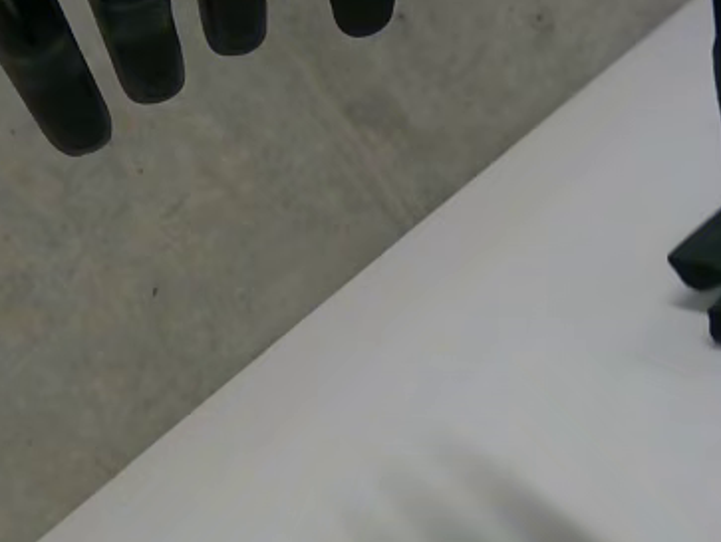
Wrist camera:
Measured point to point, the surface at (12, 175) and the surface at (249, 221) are 7.2 inches apart.
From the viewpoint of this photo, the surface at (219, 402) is 25.4 inches away.
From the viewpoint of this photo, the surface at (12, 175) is 23.8 inches away.
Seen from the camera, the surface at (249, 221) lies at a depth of 26.2 inches.
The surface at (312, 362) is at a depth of 24.1 inches.
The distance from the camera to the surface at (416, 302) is 23.6 inches.
